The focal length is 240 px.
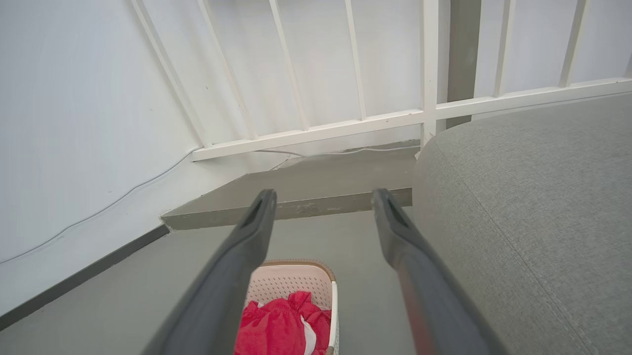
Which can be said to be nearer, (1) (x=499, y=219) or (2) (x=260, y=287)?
(1) (x=499, y=219)

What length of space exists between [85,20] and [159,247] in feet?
2.384

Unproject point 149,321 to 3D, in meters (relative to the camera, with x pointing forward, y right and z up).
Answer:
(0.618, -0.434, -0.378)

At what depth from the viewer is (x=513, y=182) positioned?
284 mm

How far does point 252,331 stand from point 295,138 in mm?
557

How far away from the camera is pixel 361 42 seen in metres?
0.775

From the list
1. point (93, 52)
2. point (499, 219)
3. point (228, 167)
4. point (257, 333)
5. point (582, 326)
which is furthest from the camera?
point (228, 167)

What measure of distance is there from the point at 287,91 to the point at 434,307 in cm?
92.0

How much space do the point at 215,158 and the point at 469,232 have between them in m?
0.899

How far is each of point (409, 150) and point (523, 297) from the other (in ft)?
2.413

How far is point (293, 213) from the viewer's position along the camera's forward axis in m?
0.819

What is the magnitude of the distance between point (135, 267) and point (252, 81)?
30.19 inches

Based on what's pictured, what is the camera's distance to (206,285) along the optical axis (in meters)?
0.064

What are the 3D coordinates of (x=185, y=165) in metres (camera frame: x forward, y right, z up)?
(0.905, -0.485, 0.040)

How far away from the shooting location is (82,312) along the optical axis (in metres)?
0.690

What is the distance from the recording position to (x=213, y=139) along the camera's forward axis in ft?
3.055

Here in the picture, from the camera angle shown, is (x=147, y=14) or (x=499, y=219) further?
(x=147, y=14)

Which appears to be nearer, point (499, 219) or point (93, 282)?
point (499, 219)

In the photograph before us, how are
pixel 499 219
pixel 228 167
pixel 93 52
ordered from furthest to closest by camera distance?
pixel 228 167 → pixel 93 52 → pixel 499 219

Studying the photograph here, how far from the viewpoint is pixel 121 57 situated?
0.695 metres

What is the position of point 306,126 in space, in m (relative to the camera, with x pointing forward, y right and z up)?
(0.799, -0.031, 0.165)

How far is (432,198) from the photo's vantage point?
1.310ft

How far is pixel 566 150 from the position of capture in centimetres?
28.6
